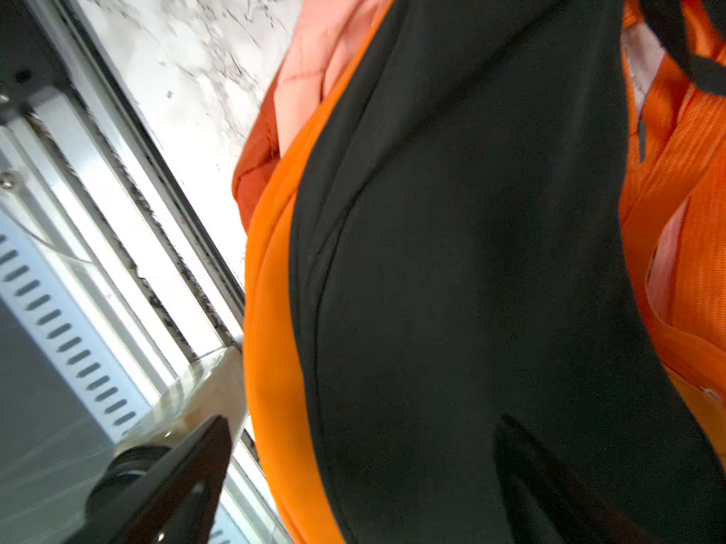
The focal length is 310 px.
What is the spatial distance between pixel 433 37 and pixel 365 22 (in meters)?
0.041

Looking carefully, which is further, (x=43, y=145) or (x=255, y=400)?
(x=43, y=145)

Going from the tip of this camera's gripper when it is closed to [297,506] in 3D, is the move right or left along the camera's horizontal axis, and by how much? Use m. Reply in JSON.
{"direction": "left", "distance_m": 0.028}

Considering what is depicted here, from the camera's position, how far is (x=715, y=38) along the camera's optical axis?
0.195 meters

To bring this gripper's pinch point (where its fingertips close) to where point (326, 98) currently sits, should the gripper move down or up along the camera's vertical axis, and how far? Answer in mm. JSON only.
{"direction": "up", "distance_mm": 119}

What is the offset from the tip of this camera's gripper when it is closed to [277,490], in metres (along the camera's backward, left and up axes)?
(-0.035, 0.037, -0.038)

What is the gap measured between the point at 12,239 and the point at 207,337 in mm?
137

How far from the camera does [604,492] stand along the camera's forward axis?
153 millimetres

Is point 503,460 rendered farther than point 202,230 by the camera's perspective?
No

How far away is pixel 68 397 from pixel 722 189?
1.557 feet

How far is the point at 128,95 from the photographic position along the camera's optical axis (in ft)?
0.647

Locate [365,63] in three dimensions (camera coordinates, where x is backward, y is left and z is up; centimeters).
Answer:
(-11.6, -0.1, 7.5)

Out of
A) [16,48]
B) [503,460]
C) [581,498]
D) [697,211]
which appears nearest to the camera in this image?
[581,498]

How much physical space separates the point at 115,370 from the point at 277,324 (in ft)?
0.596

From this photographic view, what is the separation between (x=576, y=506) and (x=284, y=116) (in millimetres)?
157

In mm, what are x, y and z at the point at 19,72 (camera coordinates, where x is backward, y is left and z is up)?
(-180, 205, 111)

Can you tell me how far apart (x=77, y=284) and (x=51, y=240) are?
31 millimetres

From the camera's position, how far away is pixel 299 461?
0.129 metres

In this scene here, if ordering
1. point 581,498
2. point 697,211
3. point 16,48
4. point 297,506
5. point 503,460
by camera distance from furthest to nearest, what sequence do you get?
1. point 697,211
2. point 16,48
3. point 297,506
4. point 503,460
5. point 581,498

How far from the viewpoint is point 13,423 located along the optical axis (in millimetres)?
222

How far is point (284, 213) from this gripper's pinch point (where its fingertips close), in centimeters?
8.3

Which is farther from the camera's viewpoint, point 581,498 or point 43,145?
point 43,145

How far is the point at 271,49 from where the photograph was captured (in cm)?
20.0

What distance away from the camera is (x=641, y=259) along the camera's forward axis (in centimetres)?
21.5

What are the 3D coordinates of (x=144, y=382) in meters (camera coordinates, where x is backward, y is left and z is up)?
(-0.228, 0.162, -0.076)

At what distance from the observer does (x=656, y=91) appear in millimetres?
217

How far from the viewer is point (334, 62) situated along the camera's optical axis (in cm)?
13.3
